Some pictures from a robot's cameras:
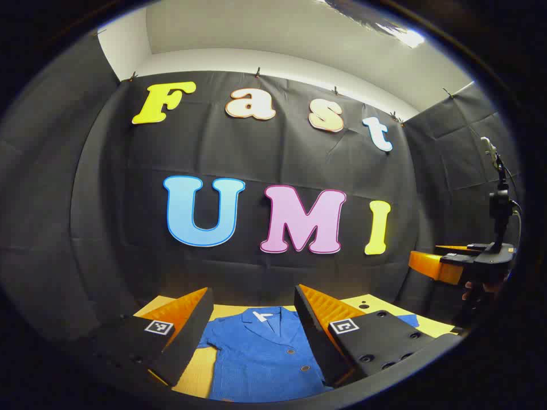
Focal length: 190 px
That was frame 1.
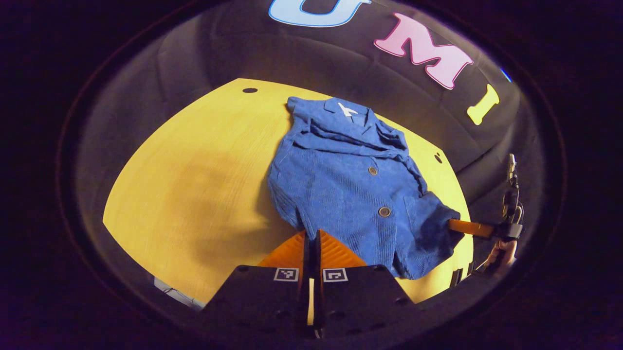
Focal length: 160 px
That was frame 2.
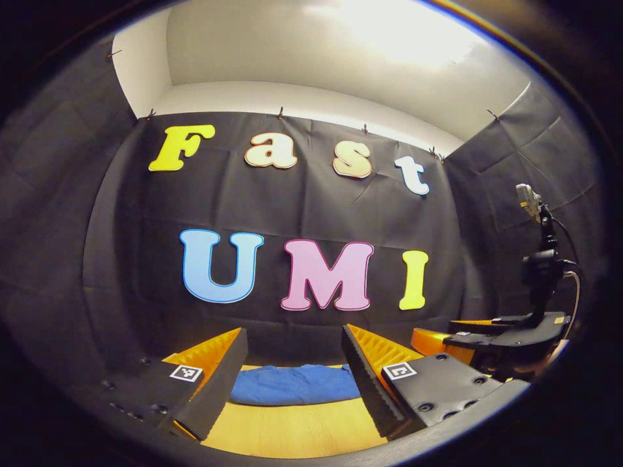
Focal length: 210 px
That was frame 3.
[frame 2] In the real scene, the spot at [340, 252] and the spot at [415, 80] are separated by 24.5 inches, point to point.
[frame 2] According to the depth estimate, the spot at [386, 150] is 14.5 inches from the camera.
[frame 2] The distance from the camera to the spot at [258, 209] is 8.6 inches.
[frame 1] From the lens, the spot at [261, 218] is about 27.4 inches away.
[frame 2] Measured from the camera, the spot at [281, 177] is 9.8 inches away.
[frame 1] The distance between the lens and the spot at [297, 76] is 30.0 inches.
